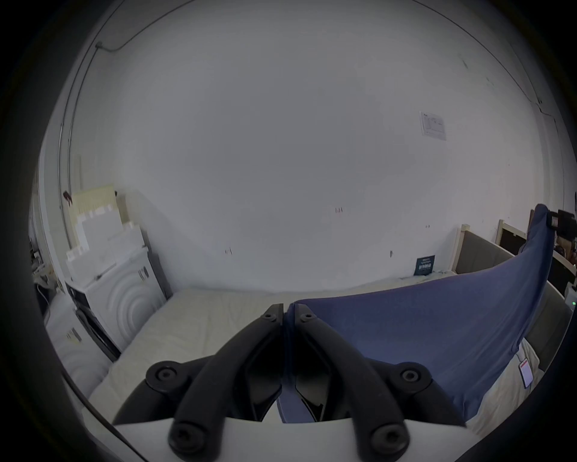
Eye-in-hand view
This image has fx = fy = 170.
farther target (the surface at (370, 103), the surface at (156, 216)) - the surface at (156, 216)
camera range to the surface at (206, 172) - 84 centimetres
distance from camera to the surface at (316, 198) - 85 centimetres
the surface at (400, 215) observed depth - 85 centimetres
